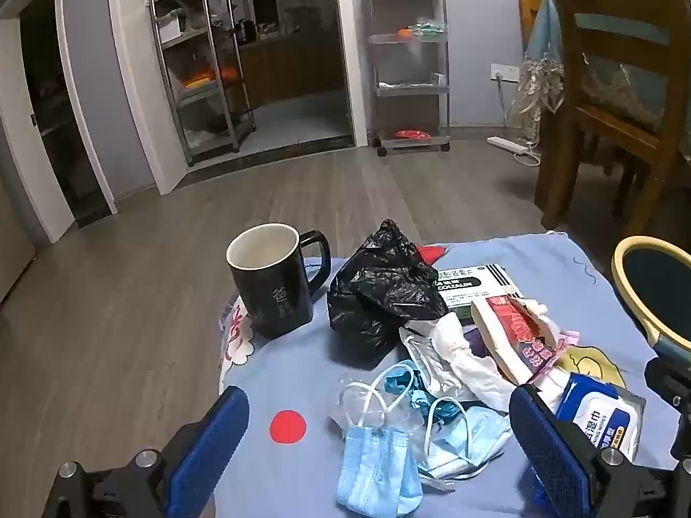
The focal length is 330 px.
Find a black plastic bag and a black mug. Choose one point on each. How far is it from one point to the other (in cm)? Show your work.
Black plastic bag: pixel (383, 293), depth ~ 33.3 cm
Black mug: pixel (274, 281), depth ~ 31.1 cm
Offset across the image ~ 10.9 cm
Depth offset = 33.3 - 31.1 = 2.2 cm
Total distance = sqrt(offset across the image**2 + depth offset**2) = sqrt(10.9**2 + 2.2**2) = 11.1 cm
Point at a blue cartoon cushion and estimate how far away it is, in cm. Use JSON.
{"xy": [288, 489], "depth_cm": 24.5}
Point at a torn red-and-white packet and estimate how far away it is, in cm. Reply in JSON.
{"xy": [515, 333], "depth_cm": 30.8}
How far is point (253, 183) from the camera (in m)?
1.325
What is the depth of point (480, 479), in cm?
24.5
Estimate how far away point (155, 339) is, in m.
0.709
